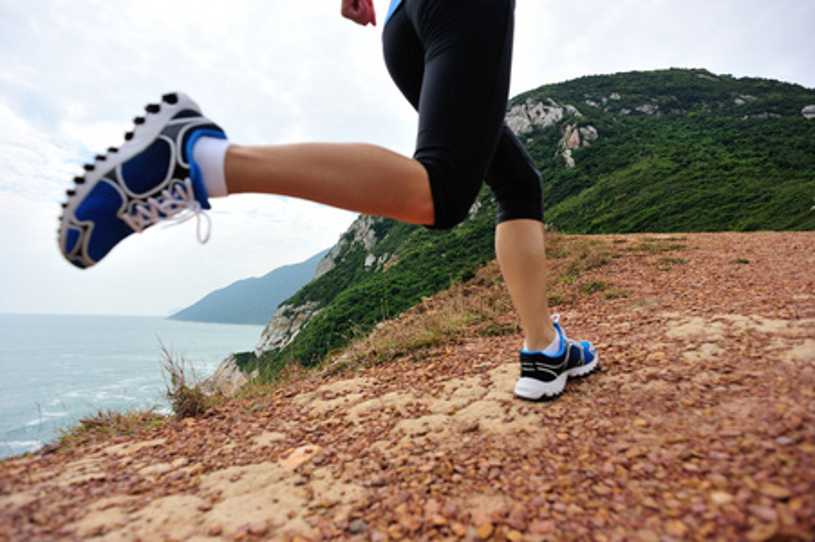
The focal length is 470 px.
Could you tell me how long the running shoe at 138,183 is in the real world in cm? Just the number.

25.7

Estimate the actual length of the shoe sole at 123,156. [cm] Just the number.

25.1

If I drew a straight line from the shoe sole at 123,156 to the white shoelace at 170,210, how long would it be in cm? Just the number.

8.7

